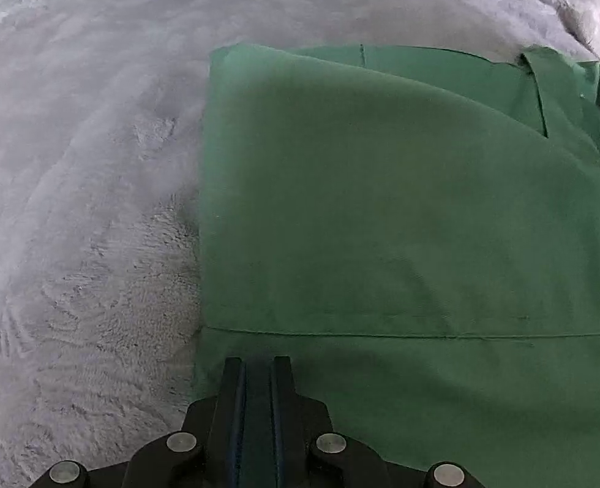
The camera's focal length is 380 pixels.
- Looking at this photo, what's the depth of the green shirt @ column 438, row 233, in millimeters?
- ~131 millimeters.
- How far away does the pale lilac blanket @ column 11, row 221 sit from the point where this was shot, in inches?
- ~4.8 inches.
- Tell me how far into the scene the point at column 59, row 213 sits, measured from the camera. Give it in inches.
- ~4.9 inches.
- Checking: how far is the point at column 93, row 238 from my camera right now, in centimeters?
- ~12.2 centimeters.
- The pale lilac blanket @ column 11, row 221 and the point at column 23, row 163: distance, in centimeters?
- ~3.1 centimeters.
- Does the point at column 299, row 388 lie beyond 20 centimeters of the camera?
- No.
